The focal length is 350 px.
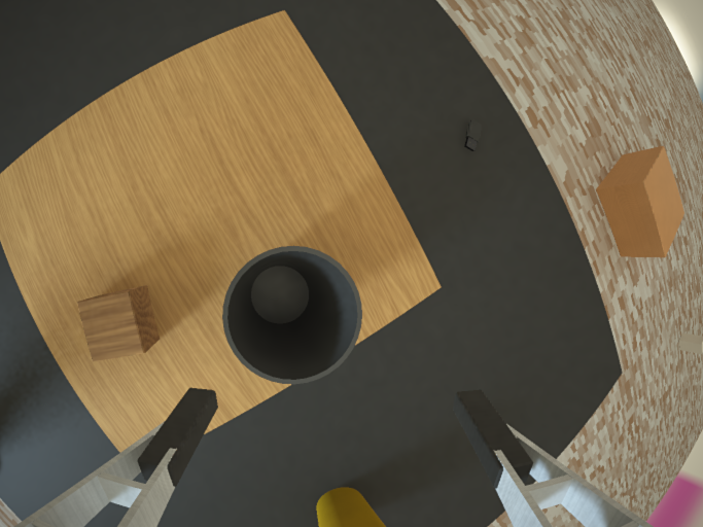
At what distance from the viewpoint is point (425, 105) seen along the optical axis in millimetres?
343

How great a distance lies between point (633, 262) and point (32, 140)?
2366mm

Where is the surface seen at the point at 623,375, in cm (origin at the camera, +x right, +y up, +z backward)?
(163.4, -67.2, -158.6)

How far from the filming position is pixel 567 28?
1.418 m

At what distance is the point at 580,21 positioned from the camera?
146.1 centimetres

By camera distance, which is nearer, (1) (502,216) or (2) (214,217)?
(2) (214,217)

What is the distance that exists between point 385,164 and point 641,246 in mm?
1757

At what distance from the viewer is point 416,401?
35.0cm

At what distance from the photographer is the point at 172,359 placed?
0.925ft

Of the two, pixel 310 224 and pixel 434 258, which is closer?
pixel 310 224

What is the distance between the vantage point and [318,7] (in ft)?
1.011

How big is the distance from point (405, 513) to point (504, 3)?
197.6 cm

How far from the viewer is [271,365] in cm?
21.0

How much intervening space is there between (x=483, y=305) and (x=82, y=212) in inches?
16.56

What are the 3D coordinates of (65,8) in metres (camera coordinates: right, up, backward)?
(-0.326, 0.292, -0.226)

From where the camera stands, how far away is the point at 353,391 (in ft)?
1.083

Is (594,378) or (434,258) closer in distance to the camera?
(434,258)

